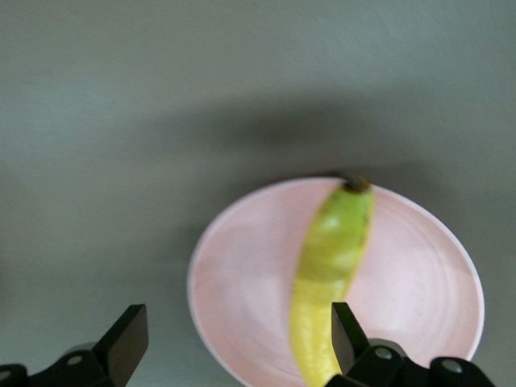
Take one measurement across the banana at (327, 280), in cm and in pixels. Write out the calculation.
Real size ≈ 3.6 cm
Endpoints: (295, 274), (350, 285)
Size in pixels = √((350 - 295)² + (285 - 274)²) = 56 px
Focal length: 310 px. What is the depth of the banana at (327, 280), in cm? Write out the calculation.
Depth = focal length · real size / size in pixels = 310 · 3.6 / 56 = 19.9 cm
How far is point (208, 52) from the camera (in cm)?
20.3
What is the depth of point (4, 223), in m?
0.289
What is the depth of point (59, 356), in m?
0.336
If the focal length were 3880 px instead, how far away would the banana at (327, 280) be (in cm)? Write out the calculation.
Depth = focal length · real size / size in pixels = 3880 · 3.6 / 56 = 249.4 cm
